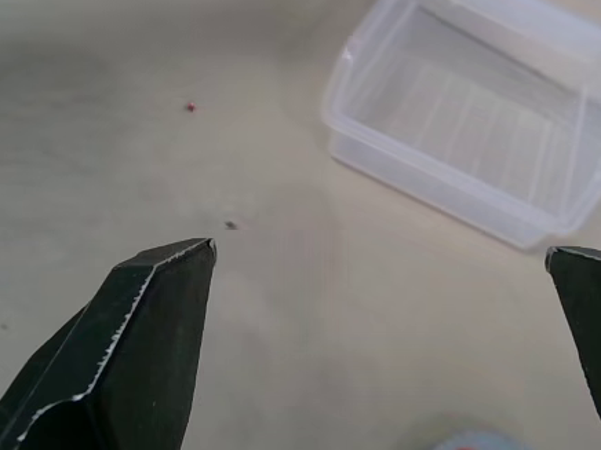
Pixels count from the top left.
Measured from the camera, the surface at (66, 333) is 6.8 centimeters away.
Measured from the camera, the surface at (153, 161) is 19.2 centimeters away.
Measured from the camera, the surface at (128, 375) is 6.6 centimeters away.
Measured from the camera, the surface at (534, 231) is 19.4 centimeters away.
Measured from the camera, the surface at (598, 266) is 8.2 centimeters away.
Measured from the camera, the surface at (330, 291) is 17.5 centimeters away.
